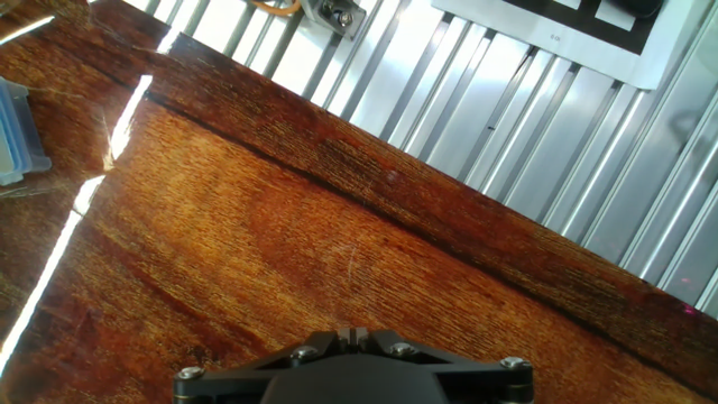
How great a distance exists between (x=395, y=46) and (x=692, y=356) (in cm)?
38.6

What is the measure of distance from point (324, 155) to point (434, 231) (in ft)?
0.399

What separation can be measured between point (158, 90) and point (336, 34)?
169 millimetres

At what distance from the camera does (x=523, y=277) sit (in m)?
0.459

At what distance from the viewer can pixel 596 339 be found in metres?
0.459

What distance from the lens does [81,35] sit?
462mm

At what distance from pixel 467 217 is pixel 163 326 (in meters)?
0.298

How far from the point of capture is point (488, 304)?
18.16 inches

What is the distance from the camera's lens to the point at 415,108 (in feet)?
1.501

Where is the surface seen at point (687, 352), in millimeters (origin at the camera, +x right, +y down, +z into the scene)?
(292, 140, 457)

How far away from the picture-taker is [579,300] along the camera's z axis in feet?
1.504

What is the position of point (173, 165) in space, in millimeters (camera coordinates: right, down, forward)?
(-173, -29, 465)

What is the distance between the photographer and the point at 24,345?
478mm

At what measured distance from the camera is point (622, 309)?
457 mm

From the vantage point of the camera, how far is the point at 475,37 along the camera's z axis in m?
0.453

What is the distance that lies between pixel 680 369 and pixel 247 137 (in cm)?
44.4

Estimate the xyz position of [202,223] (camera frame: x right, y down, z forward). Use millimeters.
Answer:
(-147, 24, 467)

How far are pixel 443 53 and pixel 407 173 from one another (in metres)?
0.112
